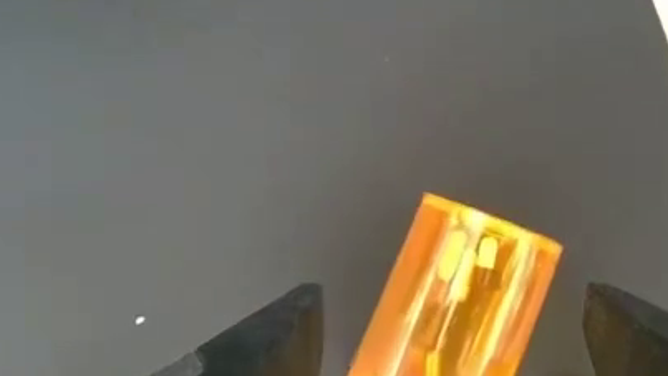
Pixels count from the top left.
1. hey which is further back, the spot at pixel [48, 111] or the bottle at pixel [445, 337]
The spot at pixel [48, 111].
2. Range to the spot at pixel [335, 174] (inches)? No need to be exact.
Roughly 7 in.
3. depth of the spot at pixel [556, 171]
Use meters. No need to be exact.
Roughly 0.16 m.
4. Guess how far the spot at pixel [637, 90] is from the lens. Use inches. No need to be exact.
Roughly 6 in.
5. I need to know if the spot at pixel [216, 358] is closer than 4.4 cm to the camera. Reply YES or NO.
NO.
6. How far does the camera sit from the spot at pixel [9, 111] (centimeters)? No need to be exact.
Roughly 18 cm.
